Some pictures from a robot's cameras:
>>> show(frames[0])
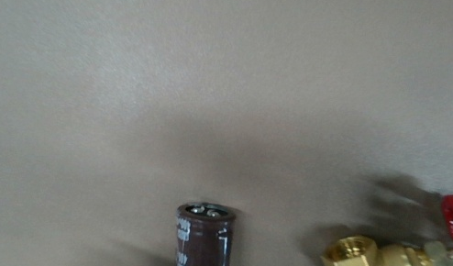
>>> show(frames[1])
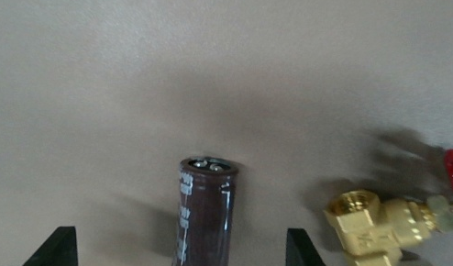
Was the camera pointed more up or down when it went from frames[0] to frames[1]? Down
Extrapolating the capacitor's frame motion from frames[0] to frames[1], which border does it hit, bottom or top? Top
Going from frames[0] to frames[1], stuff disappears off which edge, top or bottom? Top
